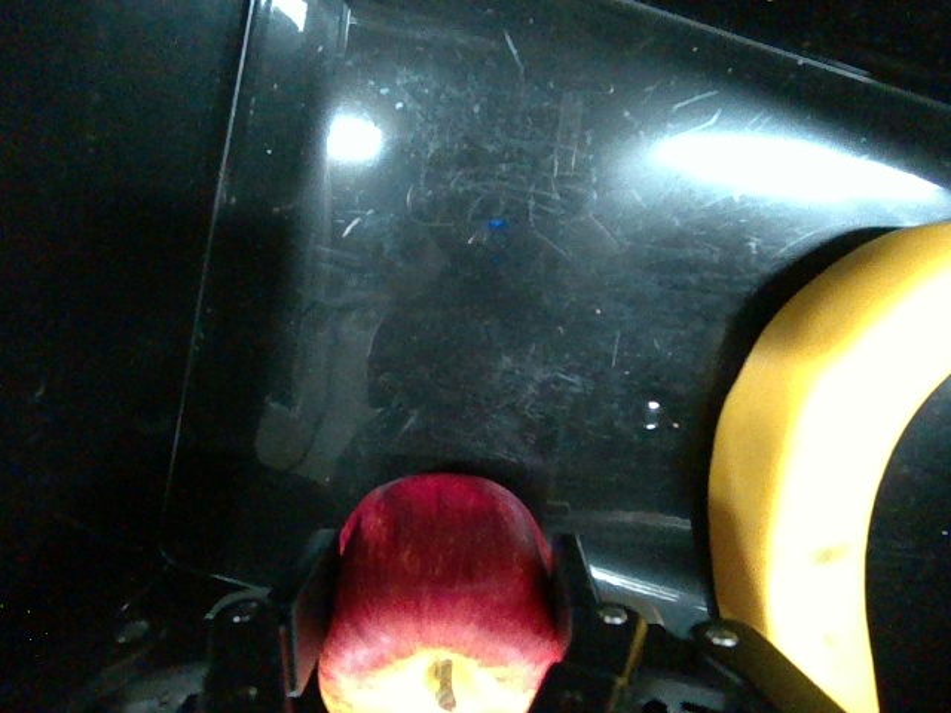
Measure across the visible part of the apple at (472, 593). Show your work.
Real size ≈ 5.3 cm
Endpoints: (336, 593), (550, 593)
Size in the image = 550 − 336 = 214 px
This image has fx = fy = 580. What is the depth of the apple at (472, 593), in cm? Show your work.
Depth = focal length × real size / size in the image = 580 × 5.3 / 214 = 14.4 cm
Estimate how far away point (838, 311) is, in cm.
14.5
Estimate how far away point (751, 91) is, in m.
0.158
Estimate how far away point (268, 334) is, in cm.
18.5
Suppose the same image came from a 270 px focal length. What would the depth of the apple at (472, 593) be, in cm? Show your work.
Depth = focal length × real size / size in the image = 270 × 5.3 / 214 = 6.7 cm
